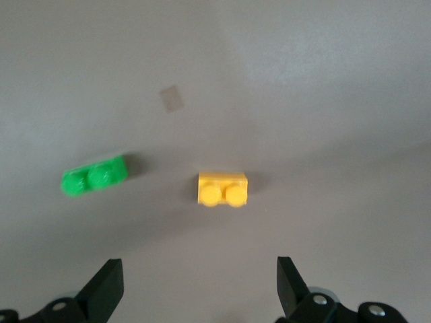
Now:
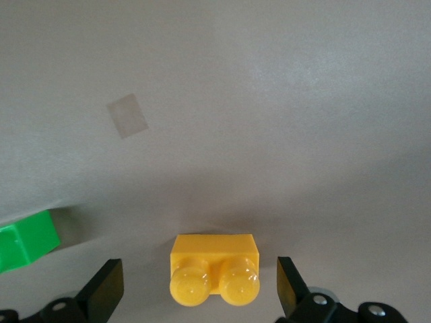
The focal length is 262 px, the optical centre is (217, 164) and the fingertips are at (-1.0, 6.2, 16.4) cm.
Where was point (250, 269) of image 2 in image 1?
[242, 188]
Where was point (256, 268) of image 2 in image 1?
[245, 188]
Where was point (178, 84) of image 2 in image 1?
[203, 79]
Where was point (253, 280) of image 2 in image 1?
[243, 193]
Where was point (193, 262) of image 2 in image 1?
[211, 184]
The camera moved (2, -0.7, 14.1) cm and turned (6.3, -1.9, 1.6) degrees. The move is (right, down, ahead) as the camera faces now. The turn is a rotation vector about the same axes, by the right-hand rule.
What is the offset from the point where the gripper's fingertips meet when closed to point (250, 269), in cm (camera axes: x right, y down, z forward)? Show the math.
Same point in image 1: (242, 188)
Lens distortion: small
With the camera's turn undone = (242, 188) rotated by (-6.3, 1.9, -1.6) degrees = (252, 217)
Shift in y = 217 − 269 = -52 px
Pixels from centre = 217 − 164 = 53 px
Depth = (focal length × move down − pixels from centre × move ahead) ÷ shift = (262 × (-0.7) − 53 × 14.1) ÷ (-52) = (-183.4 − 747.3) ÷ (-52) = -930.7 ÷ (-52) = 17.9 cm
Right of the camera = (x − centre x) × depth ÷ focal length = (250 − 217) × 17.9 ÷ 262 = 2.3 cm
Down from the camera = (y − centre y) × depth ÷ focal length = (269 − 164) × 17.9 ÷ 262 = 7.2 cm
From the fingertips = (right, down, depth) − fingertips = (2.3, 7.2, 17.9) − (-1.0, 6.2, 16.4) = (3.3, 1.0, 1.5) cm
Between the fingers? maybe
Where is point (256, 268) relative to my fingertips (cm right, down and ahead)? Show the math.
Same point in image 1: (245, 188)
Lens distortion: small
With the camera's turn undone = (245, 188) rotated by (-6.3, 1.9, -1.6) degrees = (255, 217)
Shift in y = 217 − 268 = -51 px
Pixels from centre = 217 − 164 = 53 px
Depth = (focal length × move down − pixels from centre × move ahead) ÷ shift = (262 × (-0.7) − 53 × 14.1) ÷ (-51) = (-183.4 − 747.3) ÷ (-51) = -930.7 ÷ (-51) = 18.2 cm
Right of the camera = (x − centre x) × depth ÷ focal length = (256 − 217) × 18.2 ÷ 262 = 2.7 cm
Down from the camera = (y − centre y) × depth ÷ focal length = (268 − 164) × 18.2 ÷ 262 = 7.2 cm
From the fingertips = (right, down, depth) − fingertips = (2.7, 7.2, 18.2) − (-1.0, 6.2, 16.4) = (3.7, 1.0, 1.8) cm
Between the fingers? no
